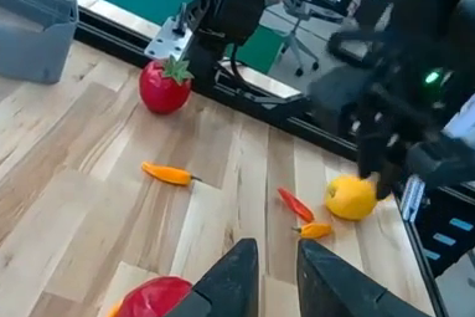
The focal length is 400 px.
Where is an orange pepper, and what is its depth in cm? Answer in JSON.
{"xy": [169, 174], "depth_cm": 43.8}
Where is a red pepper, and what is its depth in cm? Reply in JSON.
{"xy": [295, 205], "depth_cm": 49.4}
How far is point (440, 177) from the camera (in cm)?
29.8
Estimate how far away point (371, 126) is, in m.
0.333
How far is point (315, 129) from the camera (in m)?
0.649
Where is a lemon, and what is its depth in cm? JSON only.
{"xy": [350, 198], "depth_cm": 51.4}
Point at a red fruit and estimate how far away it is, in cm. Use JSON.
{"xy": [149, 302], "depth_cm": 26.4}
